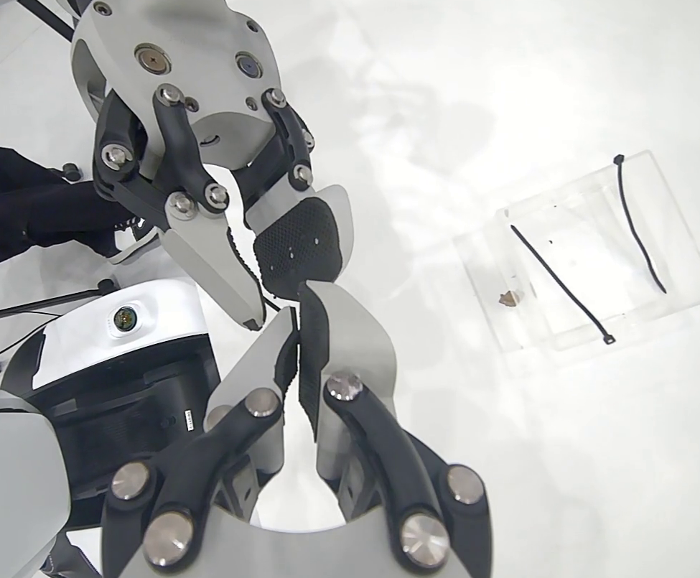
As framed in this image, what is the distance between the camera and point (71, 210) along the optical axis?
0.75m

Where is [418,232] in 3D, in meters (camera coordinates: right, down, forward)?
(0.051, -0.042, 0.275)

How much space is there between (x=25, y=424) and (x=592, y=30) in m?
0.66

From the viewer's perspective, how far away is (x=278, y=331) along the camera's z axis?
0.345ft

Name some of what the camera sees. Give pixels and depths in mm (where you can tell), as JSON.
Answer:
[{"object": "small brown scrap", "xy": [510, 299], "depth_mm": 260}, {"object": "clear tray", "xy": [587, 231]}]

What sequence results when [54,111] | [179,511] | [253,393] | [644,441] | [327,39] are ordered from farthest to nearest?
[54,111]
[327,39]
[644,441]
[253,393]
[179,511]

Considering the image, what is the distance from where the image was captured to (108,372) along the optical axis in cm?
59.1

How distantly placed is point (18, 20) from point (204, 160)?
211.4cm

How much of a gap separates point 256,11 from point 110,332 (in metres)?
0.56

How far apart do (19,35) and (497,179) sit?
2096 mm

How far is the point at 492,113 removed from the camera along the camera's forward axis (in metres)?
0.27

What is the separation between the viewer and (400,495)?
6.4 cm

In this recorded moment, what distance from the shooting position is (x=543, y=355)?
254mm

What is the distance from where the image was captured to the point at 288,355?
0.10 m

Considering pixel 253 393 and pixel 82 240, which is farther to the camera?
pixel 82 240

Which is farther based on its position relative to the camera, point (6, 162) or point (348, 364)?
point (6, 162)

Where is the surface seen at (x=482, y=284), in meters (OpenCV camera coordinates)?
(0.095, -0.002, 0.264)

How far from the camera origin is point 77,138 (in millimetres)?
1109
